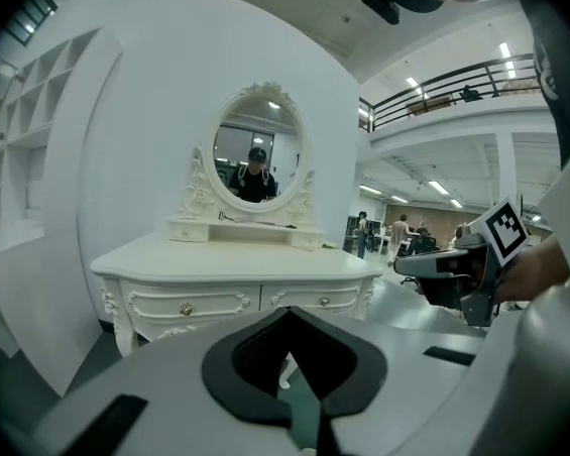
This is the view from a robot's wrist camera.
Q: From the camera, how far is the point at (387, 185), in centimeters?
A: around 435.8 centimeters
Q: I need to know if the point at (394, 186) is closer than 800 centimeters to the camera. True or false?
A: true
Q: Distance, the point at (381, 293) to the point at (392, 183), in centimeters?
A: around 374.0 centimeters
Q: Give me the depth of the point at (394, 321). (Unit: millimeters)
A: around 1350 millimeters
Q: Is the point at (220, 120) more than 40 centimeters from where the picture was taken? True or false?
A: true
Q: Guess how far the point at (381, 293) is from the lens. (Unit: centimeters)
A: around 203.7 centimeters
